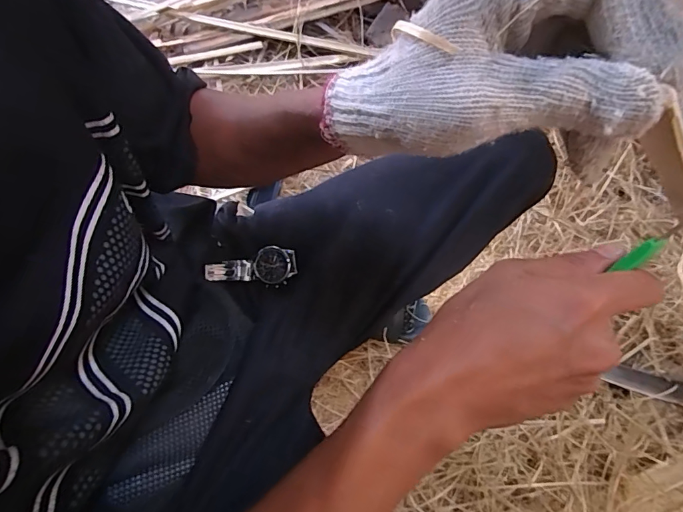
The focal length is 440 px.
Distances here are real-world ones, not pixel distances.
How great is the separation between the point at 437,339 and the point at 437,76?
124 millimetres

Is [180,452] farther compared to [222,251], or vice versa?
[222,251]

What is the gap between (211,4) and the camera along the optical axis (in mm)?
1012

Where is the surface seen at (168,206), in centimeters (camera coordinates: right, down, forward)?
(-17.0, -4.9, 43.5)

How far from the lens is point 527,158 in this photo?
0.424 m

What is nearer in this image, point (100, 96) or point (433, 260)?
point (100, 96)

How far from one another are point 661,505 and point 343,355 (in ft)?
1.647

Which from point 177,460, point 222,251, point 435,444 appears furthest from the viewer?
point 222,251

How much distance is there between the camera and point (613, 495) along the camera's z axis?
1.835 feet

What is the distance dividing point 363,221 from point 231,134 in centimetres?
16.4

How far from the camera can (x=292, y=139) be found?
279 mm

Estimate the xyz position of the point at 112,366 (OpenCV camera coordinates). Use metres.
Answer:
(-0.158, 0.076, 0.304)

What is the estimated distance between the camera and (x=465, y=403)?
21.4 cm

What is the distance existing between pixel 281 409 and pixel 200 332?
98 millimetres

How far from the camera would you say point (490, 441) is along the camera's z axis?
0.656 meters

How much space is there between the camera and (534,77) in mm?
167

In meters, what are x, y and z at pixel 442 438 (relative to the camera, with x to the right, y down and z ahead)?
(0.049, 0.088, 0.214)

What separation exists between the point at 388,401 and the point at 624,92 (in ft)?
0.537

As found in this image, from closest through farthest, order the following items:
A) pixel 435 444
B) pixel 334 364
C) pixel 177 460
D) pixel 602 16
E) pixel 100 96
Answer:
pixel 602 16, pixel 435 444, pixel 100 96, pixel 177 460, pixel 334 364

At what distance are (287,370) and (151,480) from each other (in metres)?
0.134

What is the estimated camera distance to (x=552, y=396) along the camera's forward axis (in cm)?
21.7

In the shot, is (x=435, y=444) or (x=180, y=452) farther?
(x=180, y=452)

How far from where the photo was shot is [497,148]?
0.413 m
